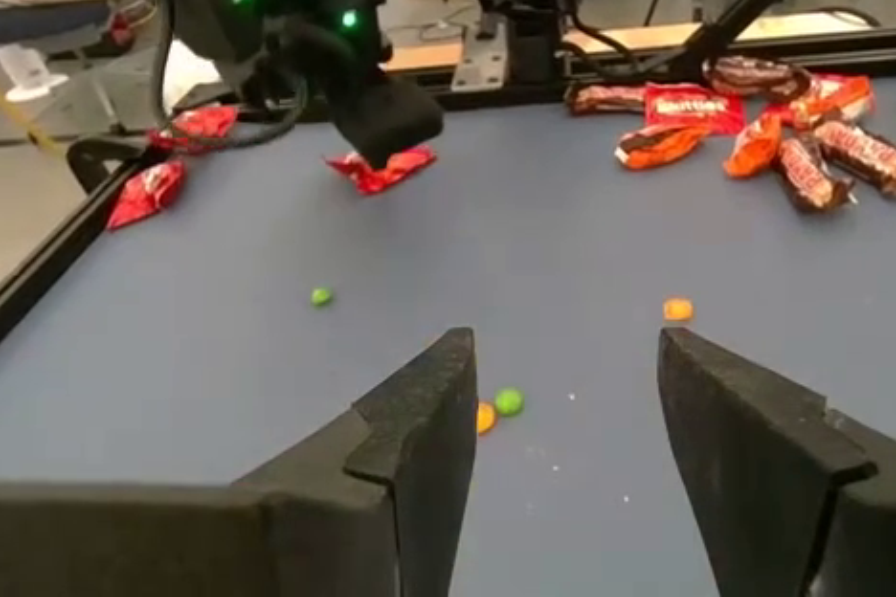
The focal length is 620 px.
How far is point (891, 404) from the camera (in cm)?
30.6
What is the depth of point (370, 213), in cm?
48.8
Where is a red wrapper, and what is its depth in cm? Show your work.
Pixel: (150, 194)
Edges: (112, 210), (184, 174)
Size in the image = √((184 − 112)² + (210 − 174)²) = 80 px
Real size ≈ 6.6 cm
Depth = focal length × real size ÷ size in the image = 620 × 6.6 ÷ 80 = 51.1 cm
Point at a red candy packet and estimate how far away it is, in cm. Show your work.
Pixel: (682, 106)
Edges: (646, 101), (743, 114)
Size in the image = √((743 − 646)² + (114 − 101)²) = 98 px
Real size ≈ 8.4 cm
Depth = focal length × real size ÷ size in the image = 620 × 8.4 ÷ 98 = 53.1 cm
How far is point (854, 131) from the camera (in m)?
0.46
